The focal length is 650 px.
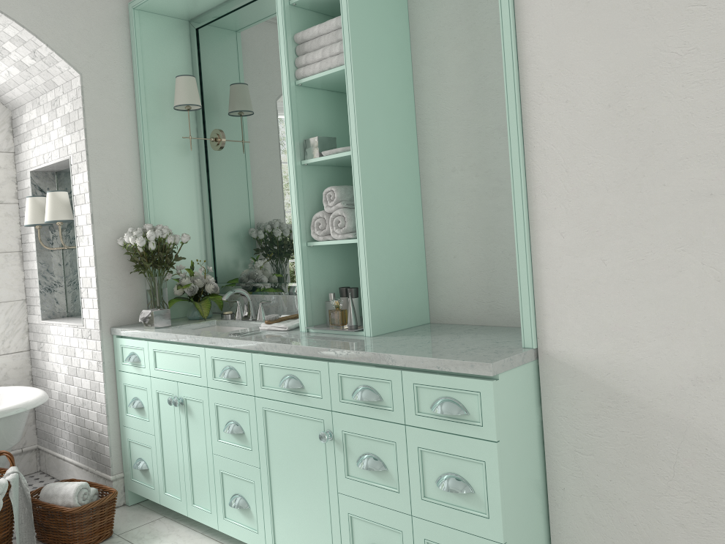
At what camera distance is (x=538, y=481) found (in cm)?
244

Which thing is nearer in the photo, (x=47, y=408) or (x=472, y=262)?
(x=472, y=262)

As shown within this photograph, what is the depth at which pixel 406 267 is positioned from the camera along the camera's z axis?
3.17 metres

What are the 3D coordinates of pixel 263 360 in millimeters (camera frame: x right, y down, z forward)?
(-468, 418, 3087)

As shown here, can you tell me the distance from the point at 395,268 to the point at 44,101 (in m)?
2.91

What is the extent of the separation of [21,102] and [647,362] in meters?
4.49

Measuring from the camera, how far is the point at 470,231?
309cm

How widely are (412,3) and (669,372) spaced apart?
2.12 meters

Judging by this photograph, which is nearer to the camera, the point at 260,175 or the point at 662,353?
the point at 662,353

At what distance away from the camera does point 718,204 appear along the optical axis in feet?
6.47

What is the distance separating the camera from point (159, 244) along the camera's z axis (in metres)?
4.11

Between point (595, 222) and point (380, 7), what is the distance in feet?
5.08

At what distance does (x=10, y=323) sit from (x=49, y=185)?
1071 millimetres

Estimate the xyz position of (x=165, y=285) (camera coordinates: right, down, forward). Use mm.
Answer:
(-1251, 88, 4118)

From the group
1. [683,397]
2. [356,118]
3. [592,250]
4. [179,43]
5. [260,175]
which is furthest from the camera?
[179,43]

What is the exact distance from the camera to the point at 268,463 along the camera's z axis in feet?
10.3

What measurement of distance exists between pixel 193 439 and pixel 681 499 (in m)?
2.44

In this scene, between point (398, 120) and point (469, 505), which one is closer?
point (469, 505)

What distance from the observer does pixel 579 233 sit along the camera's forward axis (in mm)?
2281

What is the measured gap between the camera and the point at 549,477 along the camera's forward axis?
8.05 feet

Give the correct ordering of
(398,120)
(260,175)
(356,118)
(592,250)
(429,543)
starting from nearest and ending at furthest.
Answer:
(592,250) < (429,543) < (356,118) < (398,120) < (260,175)

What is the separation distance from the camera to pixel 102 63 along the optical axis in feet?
13.5

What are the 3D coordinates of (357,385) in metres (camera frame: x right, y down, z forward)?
(-0.02, 0.46, 2.68)
